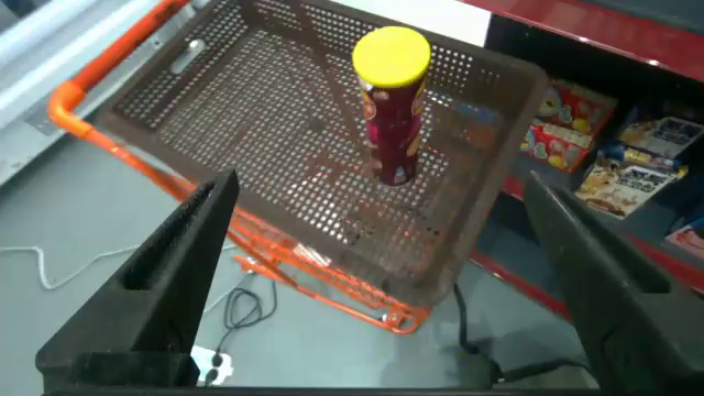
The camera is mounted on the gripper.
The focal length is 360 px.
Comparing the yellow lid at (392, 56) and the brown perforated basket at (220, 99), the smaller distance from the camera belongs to the yellow lid.
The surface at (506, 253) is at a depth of 106.1 centimetres.
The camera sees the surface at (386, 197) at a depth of 53.0 centimetres.
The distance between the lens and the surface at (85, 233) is 138.0 centimetres.
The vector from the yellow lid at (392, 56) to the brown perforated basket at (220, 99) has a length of 39.4 centimetres.
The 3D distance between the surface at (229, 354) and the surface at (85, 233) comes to 75.7 centimetres.
